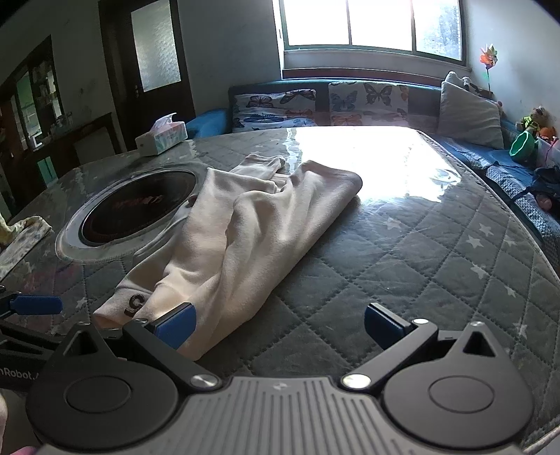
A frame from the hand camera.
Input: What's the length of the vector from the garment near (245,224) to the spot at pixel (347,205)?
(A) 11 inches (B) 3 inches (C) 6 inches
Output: C
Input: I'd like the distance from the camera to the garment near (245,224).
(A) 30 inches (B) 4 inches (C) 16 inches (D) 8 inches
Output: D
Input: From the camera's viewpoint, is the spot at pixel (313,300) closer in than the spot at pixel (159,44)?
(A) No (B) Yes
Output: B
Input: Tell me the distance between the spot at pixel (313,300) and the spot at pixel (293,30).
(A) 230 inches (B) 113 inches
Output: B
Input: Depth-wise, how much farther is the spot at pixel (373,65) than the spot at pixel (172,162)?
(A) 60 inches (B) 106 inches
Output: A
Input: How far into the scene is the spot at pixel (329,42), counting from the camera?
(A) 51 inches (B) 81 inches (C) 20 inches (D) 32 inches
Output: B
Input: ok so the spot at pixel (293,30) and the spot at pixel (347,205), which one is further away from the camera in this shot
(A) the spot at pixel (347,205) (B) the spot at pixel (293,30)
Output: B
